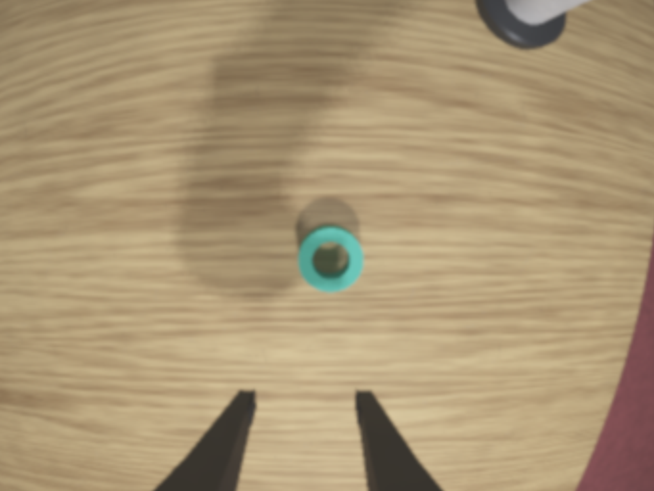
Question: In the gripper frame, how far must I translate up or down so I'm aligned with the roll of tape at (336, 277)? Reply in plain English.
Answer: I'd say 1.1 centimeters up.

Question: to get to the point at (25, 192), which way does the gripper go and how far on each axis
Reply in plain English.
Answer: Head 28.6 centimeters left, 10.2 centimeters up and 18.3 centimeters forward.

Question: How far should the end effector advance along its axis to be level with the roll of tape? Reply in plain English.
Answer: 17.8 centimeters ahead.

